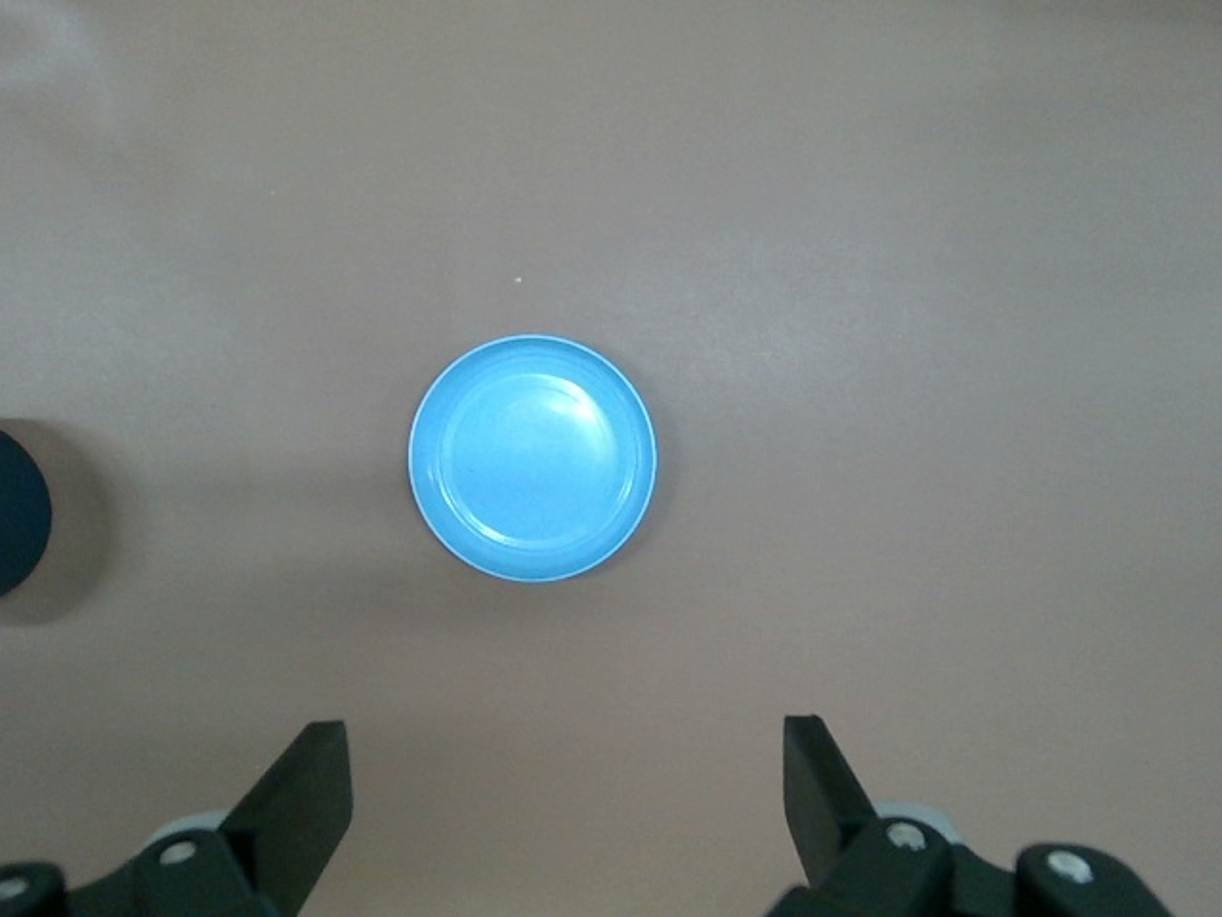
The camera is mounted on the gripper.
The light-blue plate located at (531, 449) measures 19.6 centimetres across.
The image puts the light-blue plate located at (531, 449) at a depth of 60.0 centimetres.
